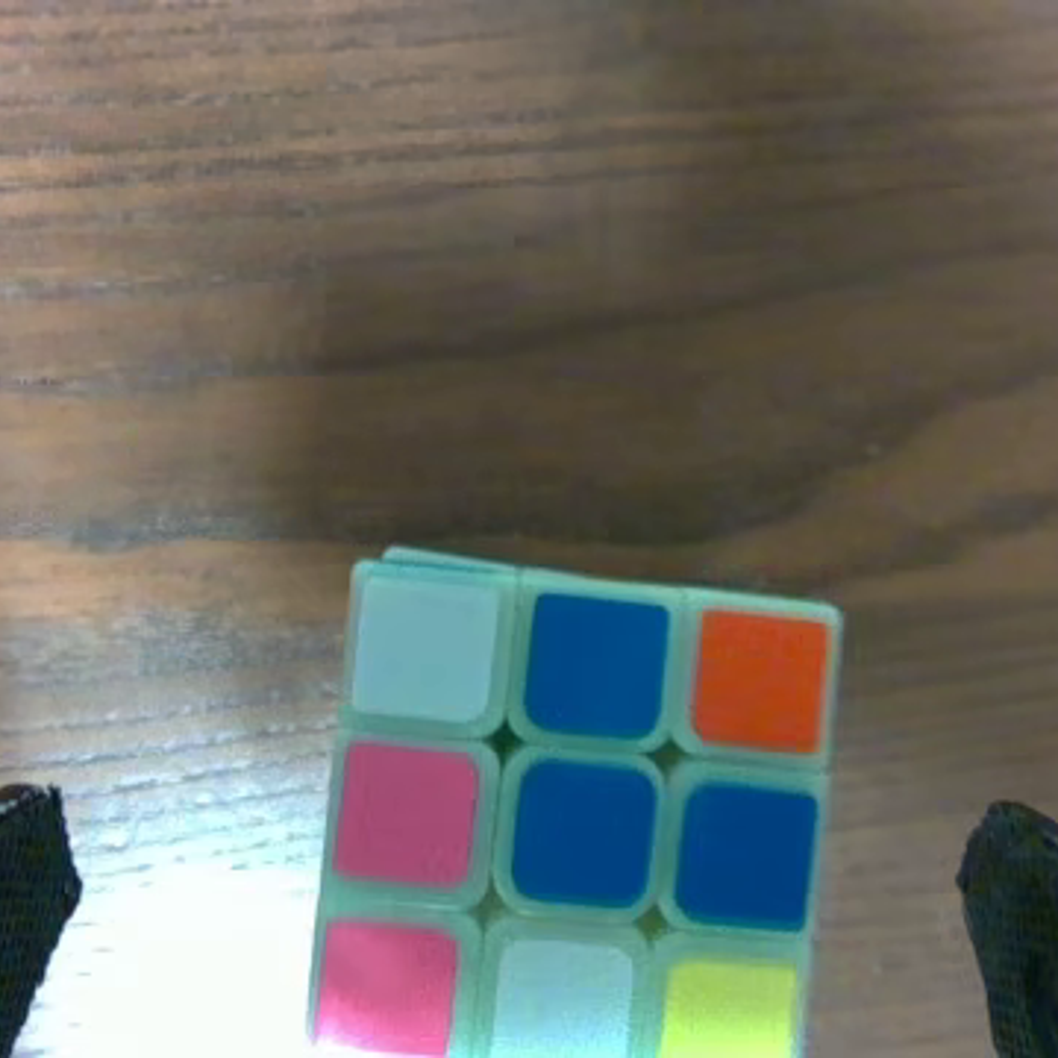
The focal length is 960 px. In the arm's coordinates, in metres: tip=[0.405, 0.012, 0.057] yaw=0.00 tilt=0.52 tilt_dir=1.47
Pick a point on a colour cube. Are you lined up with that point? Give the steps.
Colour cube: pixel (568, 894)
Where the gripper would land: (499, 854)
Gap right in the picture ≈ 0.007 m
Gap up in the picture ≈ -0.004 m
Picture right, in the arm's axes = (cos(yaw), sin(yaw)) = (cos(0.00), sin(0.00)) = (1.000, 0.000)
Picture up, in the arm's axes = (-sin(yaw), cos(yaw)) = (0.000, 1.000)
Move = gap right × picture right + gap up × picture up = 0.007 × (1.000, 0.000) + (-0.004) × (0.000, 1.000) = (0.007, -0.004) m
Target = tip + move = (0.405, 0.012) + (0.007, -0.004) = (0.412, 0.008) m
Length of the move = √(0.007² + (-0.004)²) = 0.008 m
Lined up (within 0.02 m)? 0.008 < 0.02, so yes
